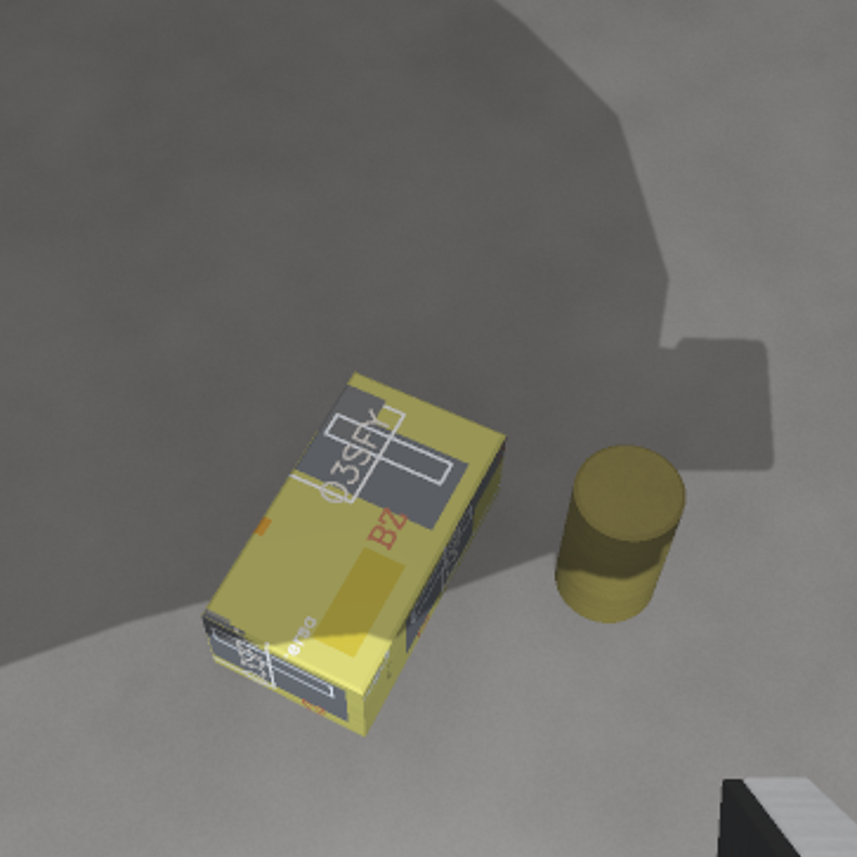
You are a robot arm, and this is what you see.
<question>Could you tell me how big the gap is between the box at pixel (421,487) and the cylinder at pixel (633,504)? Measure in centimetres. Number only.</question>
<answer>1.9</answer>
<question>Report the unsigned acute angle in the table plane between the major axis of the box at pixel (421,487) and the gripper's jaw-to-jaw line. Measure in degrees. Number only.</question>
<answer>61</answer>
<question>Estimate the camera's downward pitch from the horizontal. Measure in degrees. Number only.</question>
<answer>58</answer>
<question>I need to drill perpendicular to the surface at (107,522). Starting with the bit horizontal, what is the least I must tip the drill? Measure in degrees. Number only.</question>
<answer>90</answer>
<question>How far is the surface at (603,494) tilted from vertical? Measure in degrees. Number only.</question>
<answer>90</answer>
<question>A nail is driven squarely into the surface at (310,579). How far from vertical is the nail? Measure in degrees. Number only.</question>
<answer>0</answer>
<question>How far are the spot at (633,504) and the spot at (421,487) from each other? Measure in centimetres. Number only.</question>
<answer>4.6</answer>
